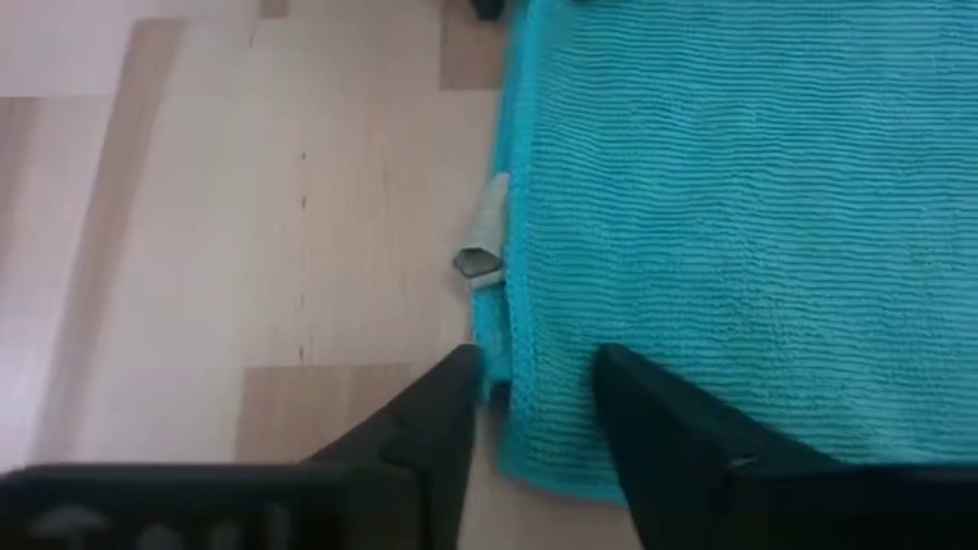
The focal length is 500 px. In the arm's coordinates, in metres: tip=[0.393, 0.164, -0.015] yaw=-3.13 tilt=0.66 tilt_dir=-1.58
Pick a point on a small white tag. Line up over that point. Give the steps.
Small white tag: at (488, 245)
Going straight down, the gripper lands at: (538, 361)
Offset right in the picture ~ -0.012 m
Offset up in the picture ~ 0.026 m
Picture right, in the arm's axes = (cos(yaw), sin(yaw)) = (cos(-3.13), sin(-3.13)) = (-1.000, -0.012)
Picture up, in the arm's axes = (-sin(yaw), cos(yaw)) = (0.012, -1.000)
Move = offset right * picture right + offset up * picture up = -0.012 * (-1.000, -0.012) + 0.026 * (0.012, -1.000) = (0.012, -0.026) m
New position = tip + move = (0.393, 0.164) + (0.012, -0.026) = (0.405, 0.138) m
Length of the move = sqrt(0.012**2 + (-0.026)**2) = 0.029 m
Lined up already (within 0.02 m)? 0.029 >= 0.02, so no
